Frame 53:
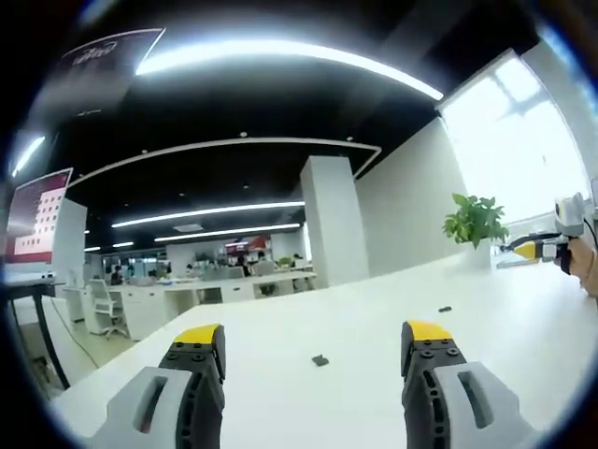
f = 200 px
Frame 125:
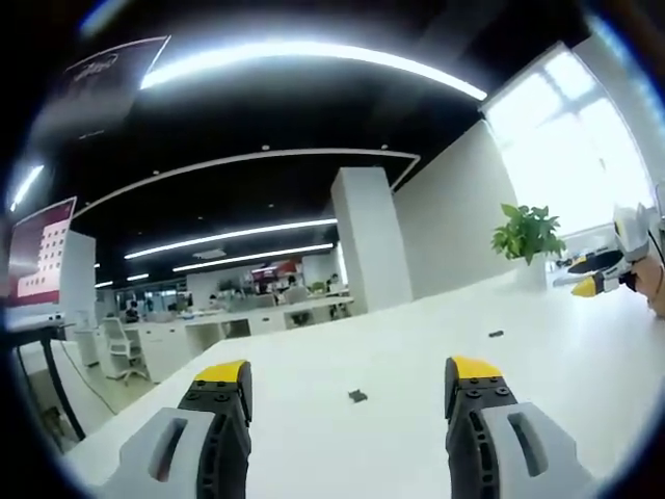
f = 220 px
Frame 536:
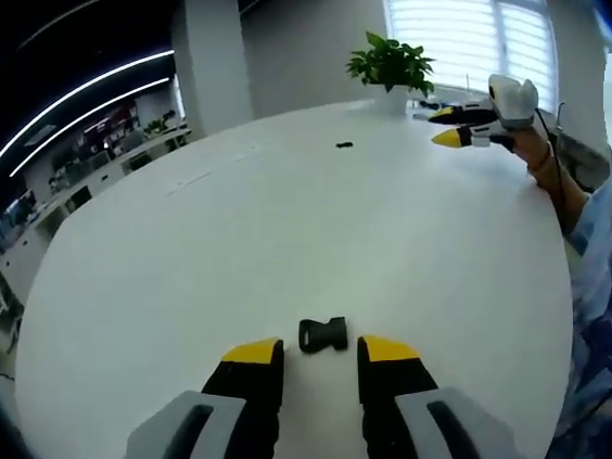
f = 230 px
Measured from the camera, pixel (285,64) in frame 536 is 2.43 metres away.
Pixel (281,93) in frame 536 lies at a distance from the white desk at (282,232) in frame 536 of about 3.14 metres.
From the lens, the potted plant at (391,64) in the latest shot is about 0.67 metres away.
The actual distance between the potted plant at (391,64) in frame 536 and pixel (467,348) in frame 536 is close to 0.93 metres.
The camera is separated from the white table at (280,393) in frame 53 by 0.20 metres.
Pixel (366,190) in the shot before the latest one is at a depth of 3.10 metres.
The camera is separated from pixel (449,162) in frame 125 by 2.47 metres.
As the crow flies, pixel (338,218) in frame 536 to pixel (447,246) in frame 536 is 0.11 metres.
